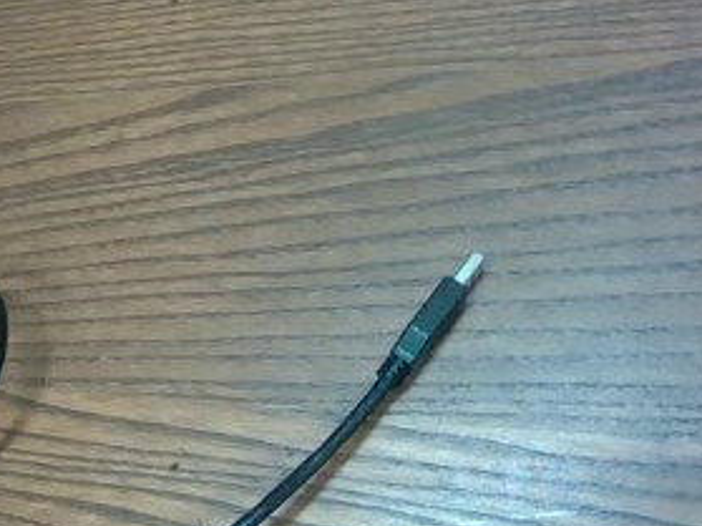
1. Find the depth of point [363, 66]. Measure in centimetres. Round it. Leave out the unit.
30
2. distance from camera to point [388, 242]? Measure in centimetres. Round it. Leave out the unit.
28
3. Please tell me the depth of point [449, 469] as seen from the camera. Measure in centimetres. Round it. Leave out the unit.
25
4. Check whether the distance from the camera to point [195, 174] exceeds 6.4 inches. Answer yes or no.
yes
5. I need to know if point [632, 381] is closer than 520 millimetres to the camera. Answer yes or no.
yes
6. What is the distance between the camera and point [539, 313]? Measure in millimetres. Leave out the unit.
261
